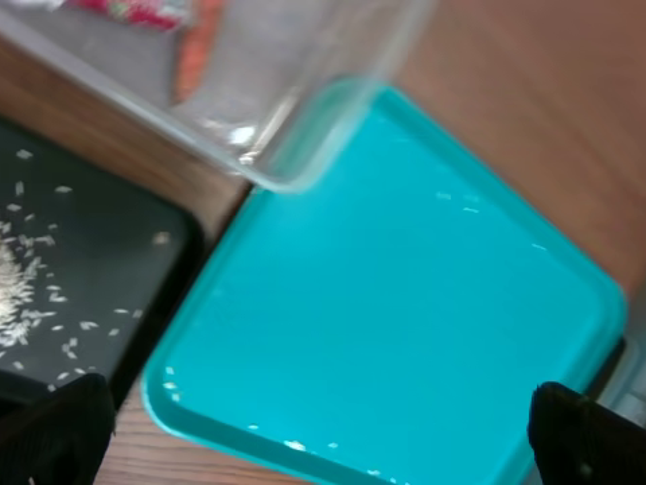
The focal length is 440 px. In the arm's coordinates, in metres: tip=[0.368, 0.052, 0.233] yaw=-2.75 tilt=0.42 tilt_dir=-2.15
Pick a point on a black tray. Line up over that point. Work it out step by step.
Black tray: pixel (120, 271)
Going straight down, the gripper lands at: (206, 222)
Offset right in the picture ≈ -0.059 m
Offset up in the picture ≈ -0.031 m
Picture right, in the arm's axes = (cos(yaw), sin(yaw)) = (cos(-2.75), sin(-2.75)) = (-0.924, -0.382)
Picture up, in the arm's axes = (-sin(yaw), cos(yaw)) = (0.382, -0.924)
Move = offset right · picture right + offset up · picture up = -0.059 · (-0.924, -0.382) + (-0.031) · (0.382, -0.924) = (0.043, 0.051) m
New position = tip + move = (0.368, 0.052) + (0.043, 0.051) = (0.411, 0.103) m
Distance to move = √(0.043² + 0.051²) = 0.067 m
Lined up before the move (within 0.02 m)? 0.067 ≥ 0.02, so no
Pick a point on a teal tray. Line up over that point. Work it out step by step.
Teal tray: pixel (395, 298)
Going straight down, the gripper lands at: (206, 222)
Offset right in the picture ≈ 0.154 m
Offset up in the picture ≈ -0.073 m
Picture right, in the arm's axes = (cos(yaw), sin(yaw)) = (cos(-2.75), sin(-2.75)) = (-0.924, -0.382)
Picture up, in the arm's axes = (-sin(yaw), cos(yaw)) = (0.382, -0.924)
Move = offset right · picture right + offset up · picture up = 0.154 · (-0.924, -0.382) + (-0.073) · (0.382, -0.924) = (-0.170, 0.009) m
New position = tip + move = (0.368, 0.052) + (-0.170, 0.009) = (0.198, 0.061) m
Distance to move = √((-0.170)² + 0.009²) = 0.170 m
Lined up before the move (within 0.02 m)? 0.170 ≥ 0.02, so no
